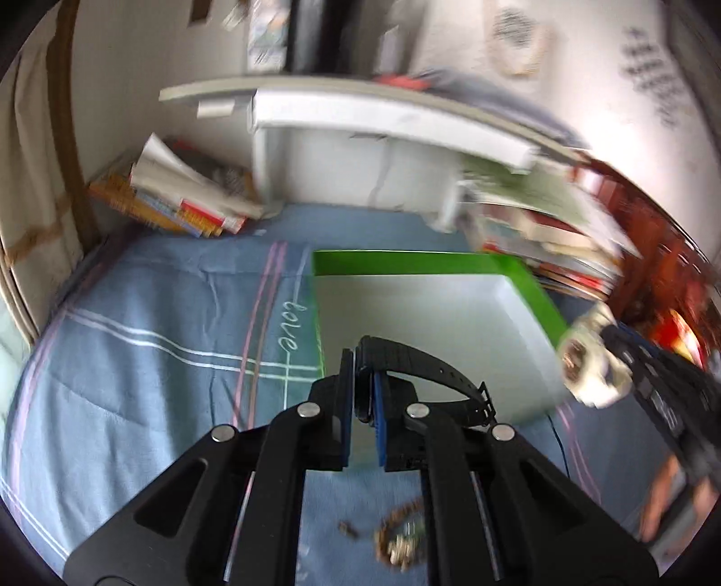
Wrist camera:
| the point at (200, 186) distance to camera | 13.1 inches |
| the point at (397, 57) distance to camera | 10.1 inches |
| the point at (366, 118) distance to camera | 7.2 inches |
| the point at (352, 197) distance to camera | 21.0 inches |
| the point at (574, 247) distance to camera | 12.7 inches |
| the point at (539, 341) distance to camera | 11.1 inches |
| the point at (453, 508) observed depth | 1.5 inches |
